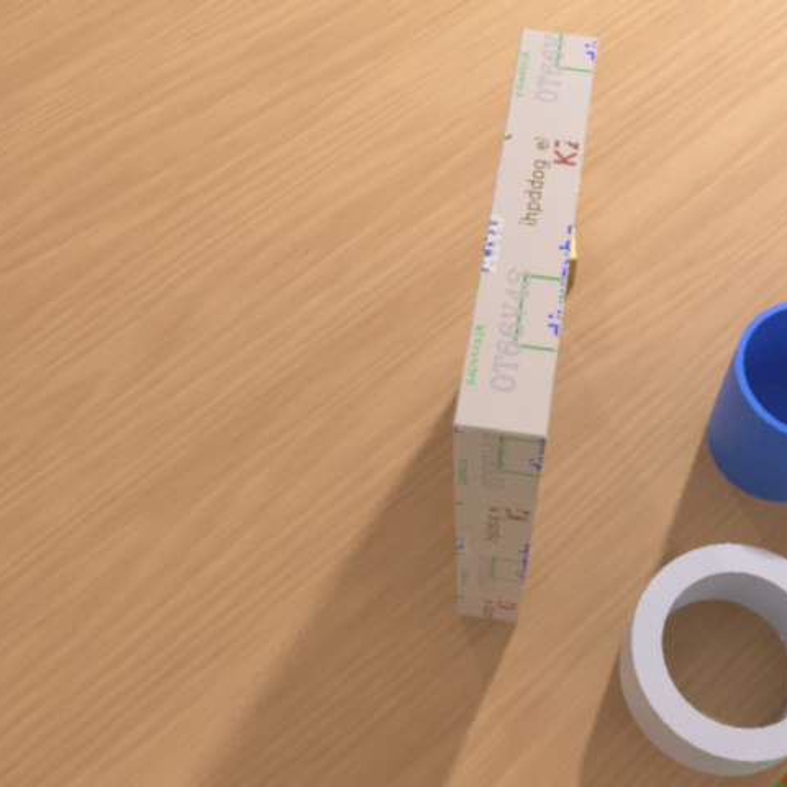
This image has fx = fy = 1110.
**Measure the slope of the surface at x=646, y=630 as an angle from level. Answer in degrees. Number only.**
0

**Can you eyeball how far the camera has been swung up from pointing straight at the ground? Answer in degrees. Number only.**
27

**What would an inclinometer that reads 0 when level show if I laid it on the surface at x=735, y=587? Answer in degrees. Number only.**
90

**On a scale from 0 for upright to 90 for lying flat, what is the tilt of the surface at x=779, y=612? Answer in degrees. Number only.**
0

